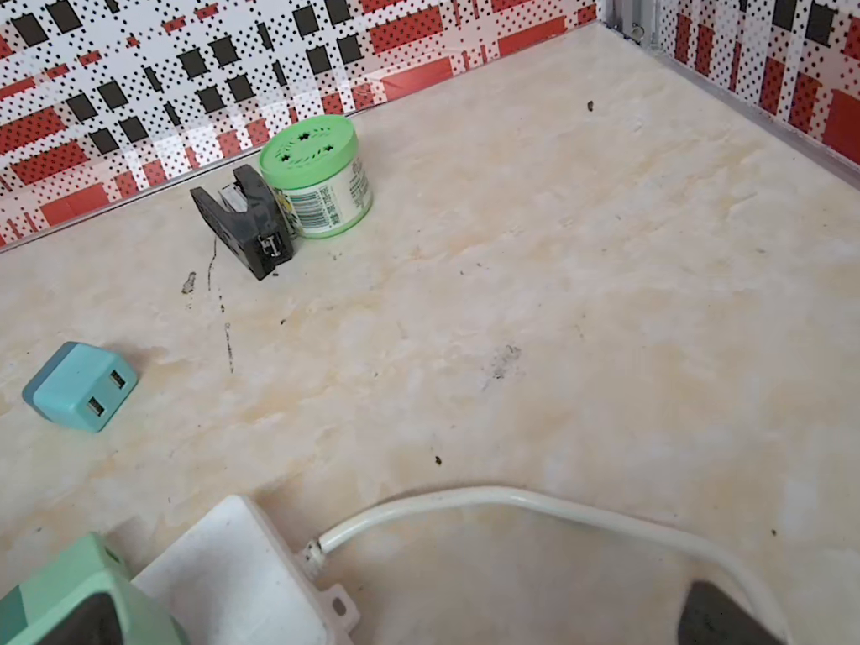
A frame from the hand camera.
[request] What's the length of the vector from the plug @ (83, 384) to the white square socket block @ (268, 632)? Tell me briefly.
[reply] About 187 mm.
[request] Would a ruler show the plug @ (83, 384) as wider than 20 mm?
[reply] yep
[request] Which of the white square socket block @ (268, 632) and the plug @ (83, 384) is the camera farther from? Tell me briefly.
[reply] That's the plug.
